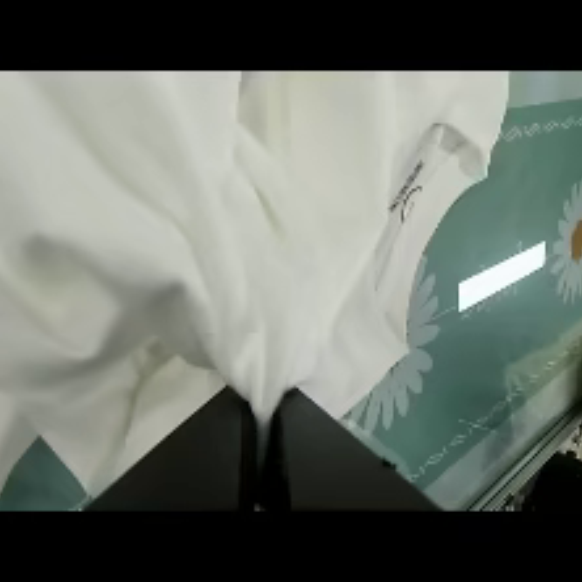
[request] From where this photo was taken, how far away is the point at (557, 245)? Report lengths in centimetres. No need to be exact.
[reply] 57 centimetres
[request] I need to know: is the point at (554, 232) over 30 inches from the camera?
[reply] no
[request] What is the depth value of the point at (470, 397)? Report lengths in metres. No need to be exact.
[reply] 0.50 metres
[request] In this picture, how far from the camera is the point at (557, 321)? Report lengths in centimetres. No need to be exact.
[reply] 61 centimetres
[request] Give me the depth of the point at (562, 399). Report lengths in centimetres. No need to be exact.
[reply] 65 centimetres
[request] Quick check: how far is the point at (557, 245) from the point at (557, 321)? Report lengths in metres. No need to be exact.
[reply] 0.08 metres
